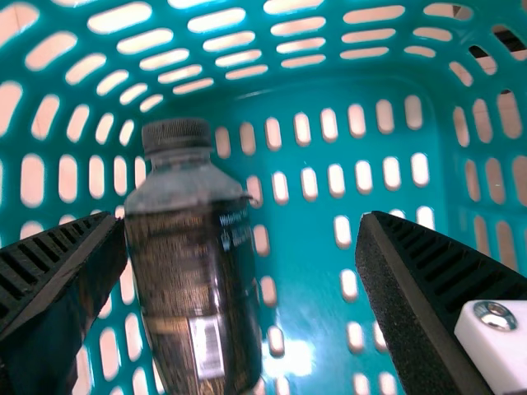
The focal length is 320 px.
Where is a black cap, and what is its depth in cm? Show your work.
Pixel: (165, 135)
Edges: (143, 139), (210, 130)
Size in the image = √((210 − 143)² + (139 − 130)²) = 68 px
Real size ≈ 3.8 cm
Distance from the camera = focal length × real size ÷ size in the image = 320 × 3.8 ÷ 68 = 17.9 cm
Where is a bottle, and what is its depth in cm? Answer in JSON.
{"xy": [187, 214], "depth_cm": 16.4}
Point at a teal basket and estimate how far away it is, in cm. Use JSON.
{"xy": [348, 109], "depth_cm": 21.3}
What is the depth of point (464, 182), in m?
0.18
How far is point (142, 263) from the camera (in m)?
0.17
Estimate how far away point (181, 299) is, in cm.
16.8
